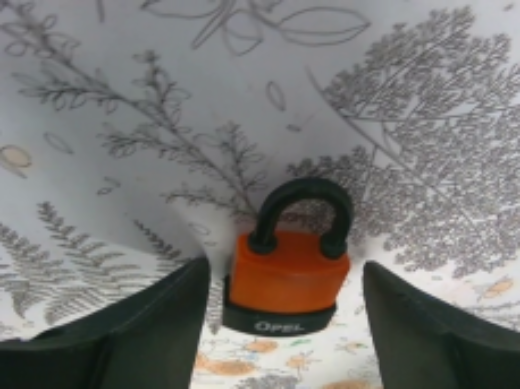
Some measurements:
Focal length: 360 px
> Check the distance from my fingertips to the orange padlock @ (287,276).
about 0.026 m
